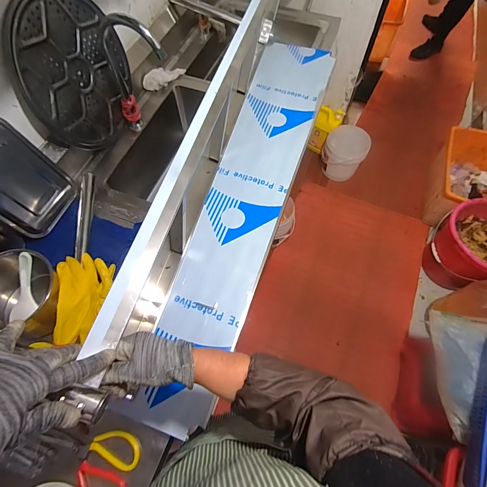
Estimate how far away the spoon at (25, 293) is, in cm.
64.5
